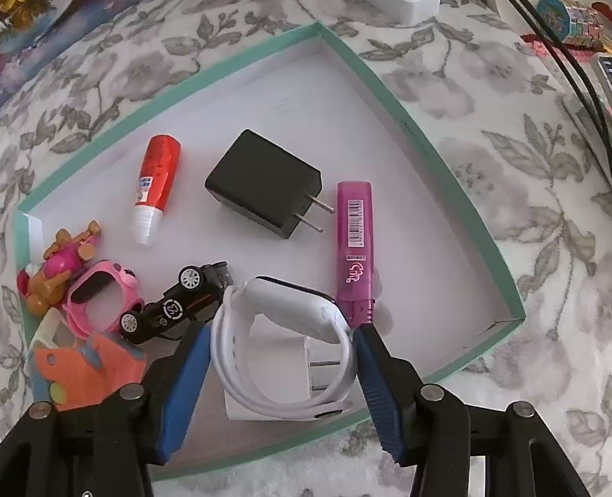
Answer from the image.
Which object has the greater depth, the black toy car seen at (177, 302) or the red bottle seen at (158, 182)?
The red bottle
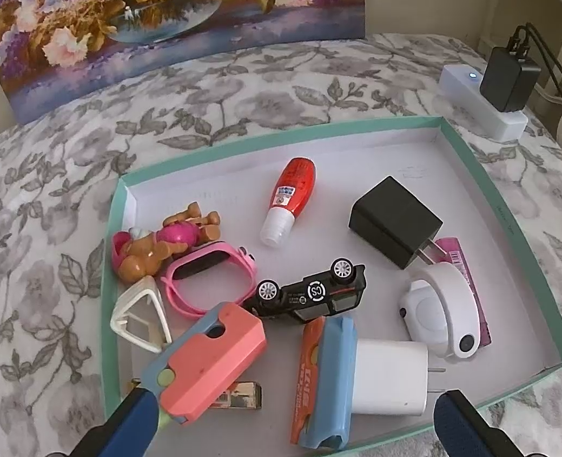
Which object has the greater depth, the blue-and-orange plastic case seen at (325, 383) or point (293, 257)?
Point (293, 257)
